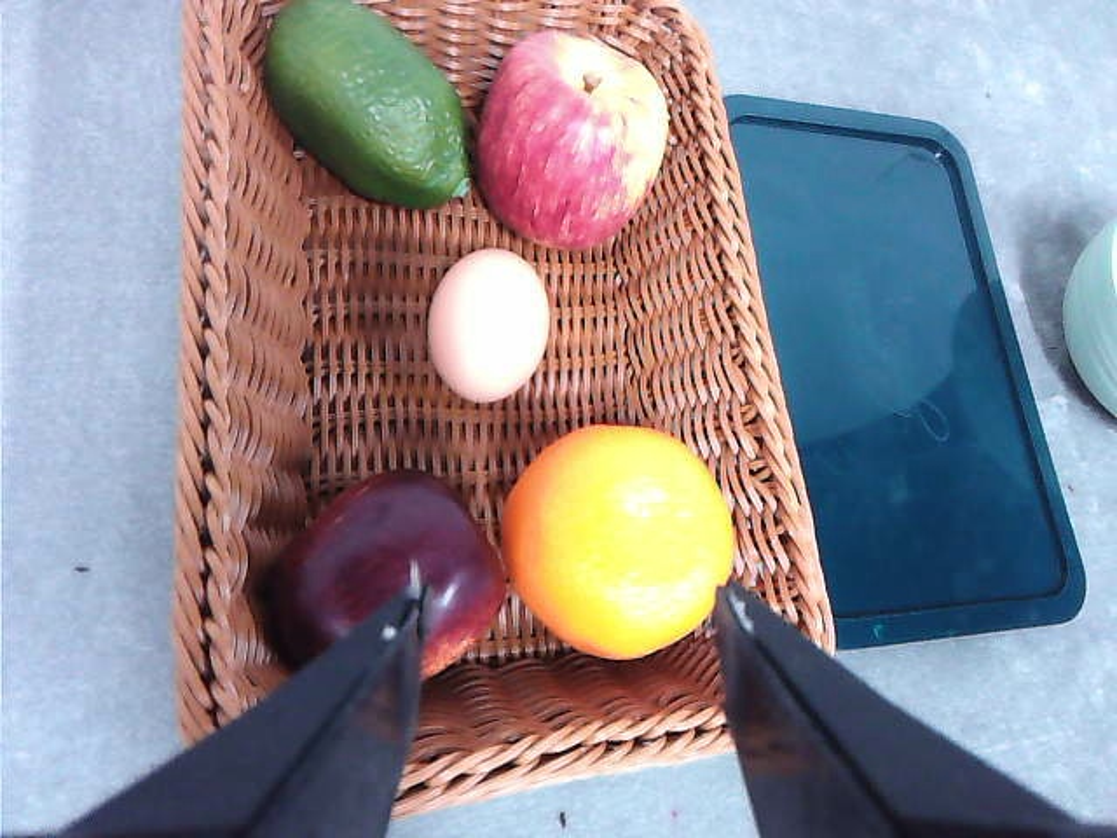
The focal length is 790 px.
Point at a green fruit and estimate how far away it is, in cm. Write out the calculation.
Pixel: (369, 103)
Edges: (319, 161), (418, 48)
Apparent size = sqrt((418 - 319)^2 + (161 - 48)^2) = 150 px
Actual size: about 5.5 cm
Distance from the camera = focal length * actual size / apparent size = 790 * 5.5 / 150 = 29.0 cm
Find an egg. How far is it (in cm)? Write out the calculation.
Pixel: (491, 322)
Edges: (489, 248), (489, 402)
Apparent size = 402 - 248 = 154 px
Actual size: about 5.7 cm
Distance from the camera = focal length * actual size / apparent size = 790 * 5.7 / 154 = 29.2 cm
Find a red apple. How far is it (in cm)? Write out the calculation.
Pixel: (575, 138)
Edges: (525, 236), (612, 47)
Apparent size = sqrt((612 - 525)^2 + (236 - 47)^2) = 208 px
Actual size: about 7.8 cm
Distance from the camera = focal length * actual size / apparent size = 790 * 7.8 / 208 = 29.6 cm
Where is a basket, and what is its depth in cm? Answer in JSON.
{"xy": [229, 439], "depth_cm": 22.6}
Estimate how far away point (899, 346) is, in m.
0.40
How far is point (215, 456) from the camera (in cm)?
22.0
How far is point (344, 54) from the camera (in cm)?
27.4
